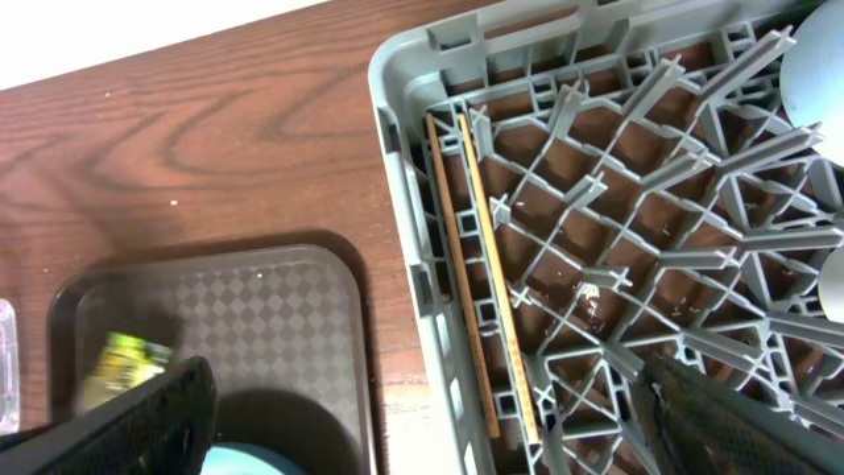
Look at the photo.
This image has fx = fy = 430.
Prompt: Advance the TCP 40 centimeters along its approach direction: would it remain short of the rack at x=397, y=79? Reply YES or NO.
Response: NO

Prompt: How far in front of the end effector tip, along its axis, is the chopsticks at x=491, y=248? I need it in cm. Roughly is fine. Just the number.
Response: 20

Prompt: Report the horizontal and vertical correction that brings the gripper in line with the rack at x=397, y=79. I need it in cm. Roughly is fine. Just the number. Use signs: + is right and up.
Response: (-1, 5)

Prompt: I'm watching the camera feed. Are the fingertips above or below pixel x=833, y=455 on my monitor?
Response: above

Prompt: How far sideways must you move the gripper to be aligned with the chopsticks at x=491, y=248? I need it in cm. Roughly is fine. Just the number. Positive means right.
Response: 5

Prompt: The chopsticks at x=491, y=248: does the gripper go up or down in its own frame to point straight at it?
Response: down

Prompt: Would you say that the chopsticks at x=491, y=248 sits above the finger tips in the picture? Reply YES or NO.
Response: YES

